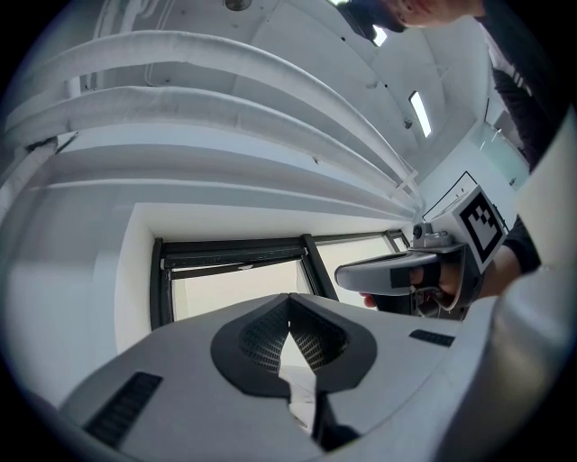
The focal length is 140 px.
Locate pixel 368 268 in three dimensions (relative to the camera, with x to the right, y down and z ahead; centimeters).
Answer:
(7.8, 3.9, 11.9)

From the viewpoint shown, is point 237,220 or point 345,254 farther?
point 345,254

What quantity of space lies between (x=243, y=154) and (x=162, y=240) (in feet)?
1.99

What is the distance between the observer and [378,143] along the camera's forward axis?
0.68m

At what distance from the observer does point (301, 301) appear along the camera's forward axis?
0.309 feet

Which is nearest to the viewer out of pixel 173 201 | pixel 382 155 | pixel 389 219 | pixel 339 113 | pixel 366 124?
pixel 173 201

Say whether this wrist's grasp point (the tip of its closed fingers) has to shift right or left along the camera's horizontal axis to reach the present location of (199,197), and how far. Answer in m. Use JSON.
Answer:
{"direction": "left", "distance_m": 0.371}

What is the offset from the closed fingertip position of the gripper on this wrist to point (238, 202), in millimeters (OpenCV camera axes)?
(-224, -169, 457)

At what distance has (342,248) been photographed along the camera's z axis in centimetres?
125.0

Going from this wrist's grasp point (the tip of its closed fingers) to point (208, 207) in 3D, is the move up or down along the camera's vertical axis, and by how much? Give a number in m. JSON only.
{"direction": "up", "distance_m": 0.141}

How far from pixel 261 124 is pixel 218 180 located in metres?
0.34

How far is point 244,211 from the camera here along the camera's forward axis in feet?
1.93

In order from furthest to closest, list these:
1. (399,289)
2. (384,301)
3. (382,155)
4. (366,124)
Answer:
(382,155)
(366,124)
(384,301)
(399,289)

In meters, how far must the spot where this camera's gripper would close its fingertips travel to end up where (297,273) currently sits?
0.81

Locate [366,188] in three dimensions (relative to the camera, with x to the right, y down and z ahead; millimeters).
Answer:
(758, -396, 1180)

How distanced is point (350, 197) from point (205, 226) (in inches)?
46.64

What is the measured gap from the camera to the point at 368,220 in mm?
1187

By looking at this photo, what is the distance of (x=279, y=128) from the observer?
49.9cm

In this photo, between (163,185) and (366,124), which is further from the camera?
(366,124)

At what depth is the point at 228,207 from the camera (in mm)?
532

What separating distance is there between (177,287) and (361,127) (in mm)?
1266

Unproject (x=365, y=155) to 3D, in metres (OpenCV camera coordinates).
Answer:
(1.567, -1.485, 2.338)

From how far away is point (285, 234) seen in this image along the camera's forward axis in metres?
0.92

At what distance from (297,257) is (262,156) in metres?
0.65

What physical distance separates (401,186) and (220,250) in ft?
6.12

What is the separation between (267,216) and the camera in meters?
0.67

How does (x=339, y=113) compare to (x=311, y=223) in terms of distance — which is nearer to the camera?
(x=339, y=113)
